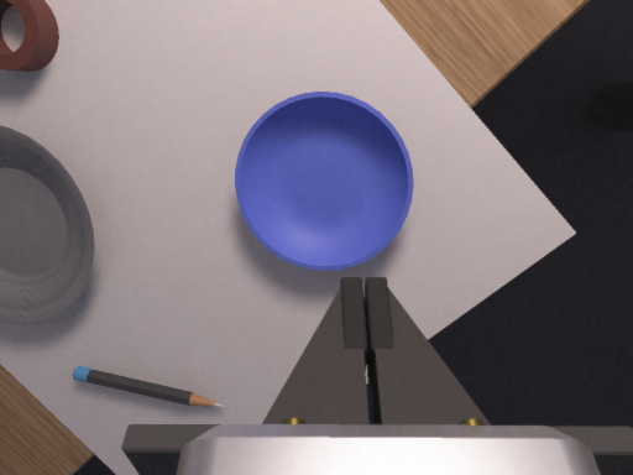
When the pencil near <141, 387> and the bowl near <324, 181> are compared by distance to the camera, the closer is the bowl.
In this photo, of the spot at <566, 389> and the plate near <40, 233>, the one closer to the camera is the plate near <40, 233>.
From the viewpoint of this photo, the spot at <94, 395> is 390mm away.
Along the camera's viewing axis, the spot at <67, 267> is 351mm out.
